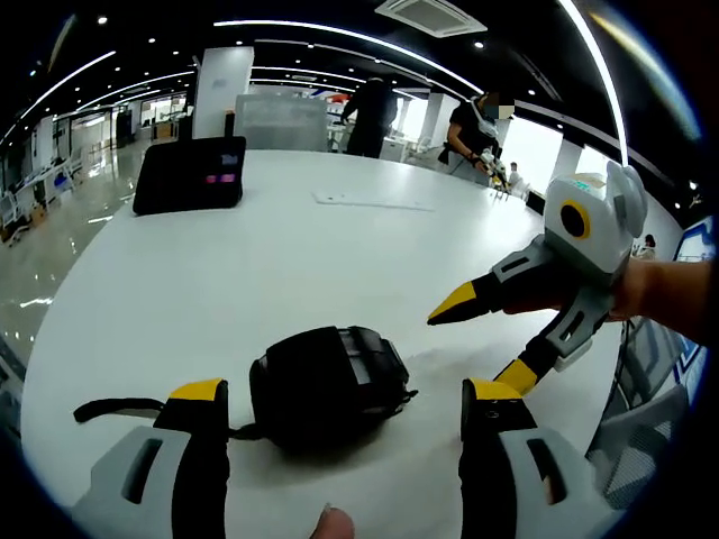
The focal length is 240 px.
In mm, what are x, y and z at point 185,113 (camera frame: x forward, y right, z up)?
(3224, -3523, 3367)

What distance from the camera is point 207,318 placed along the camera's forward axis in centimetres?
20.2

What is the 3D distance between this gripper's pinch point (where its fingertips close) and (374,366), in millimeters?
22

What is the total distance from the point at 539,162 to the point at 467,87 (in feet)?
7.52

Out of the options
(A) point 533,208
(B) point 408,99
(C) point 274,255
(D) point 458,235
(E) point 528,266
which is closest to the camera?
(E) point 528,266

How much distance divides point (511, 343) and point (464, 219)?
0.44 metres

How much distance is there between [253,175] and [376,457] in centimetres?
65.6

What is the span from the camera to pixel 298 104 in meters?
0.92

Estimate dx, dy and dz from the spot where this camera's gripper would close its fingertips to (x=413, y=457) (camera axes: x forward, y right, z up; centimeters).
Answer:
(2.0, 4.2, -8.0)

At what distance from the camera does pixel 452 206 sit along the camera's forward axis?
0.68 metres

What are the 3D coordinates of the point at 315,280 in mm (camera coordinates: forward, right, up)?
(279, -45, -8)

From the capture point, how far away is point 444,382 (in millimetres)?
194

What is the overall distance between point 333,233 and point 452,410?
0.30 meters

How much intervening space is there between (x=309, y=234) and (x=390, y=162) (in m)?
0.95

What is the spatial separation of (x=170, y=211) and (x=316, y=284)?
332 millimetres

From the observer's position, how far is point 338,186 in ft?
1.92

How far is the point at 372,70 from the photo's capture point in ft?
13.57

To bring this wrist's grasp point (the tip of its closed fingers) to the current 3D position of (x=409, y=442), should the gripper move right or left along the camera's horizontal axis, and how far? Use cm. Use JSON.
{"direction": "right", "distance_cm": 4.0}

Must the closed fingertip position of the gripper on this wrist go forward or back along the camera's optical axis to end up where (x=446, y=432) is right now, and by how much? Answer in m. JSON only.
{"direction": "forward", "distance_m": 0.038}

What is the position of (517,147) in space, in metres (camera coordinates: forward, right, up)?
(3.748, 3.595, 2.755)

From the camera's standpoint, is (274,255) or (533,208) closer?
(274,255)

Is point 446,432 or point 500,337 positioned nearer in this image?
point 446,432

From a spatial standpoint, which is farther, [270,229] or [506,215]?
[506,215]

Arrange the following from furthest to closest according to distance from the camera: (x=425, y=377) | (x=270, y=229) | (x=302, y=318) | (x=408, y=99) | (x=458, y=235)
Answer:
1. (x=408, y=99)
2. (x=458, y=235)
3. (x=270, y=229)
4. (x=302, y=318)
5. (x=425, y=377)

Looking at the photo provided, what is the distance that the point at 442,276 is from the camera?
1.103ft

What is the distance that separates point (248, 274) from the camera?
26.4 cm

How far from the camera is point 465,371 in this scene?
0.21 metres
